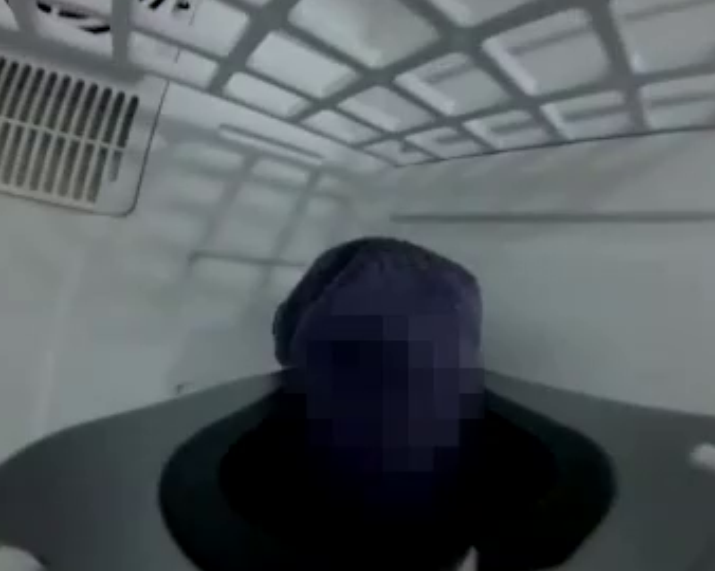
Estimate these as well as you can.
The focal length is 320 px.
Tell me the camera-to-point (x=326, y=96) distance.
9.7 cm
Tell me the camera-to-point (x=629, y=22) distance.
6.8 cm
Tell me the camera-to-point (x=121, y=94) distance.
8.6 cm
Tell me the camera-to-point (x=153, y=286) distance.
10.9 cm
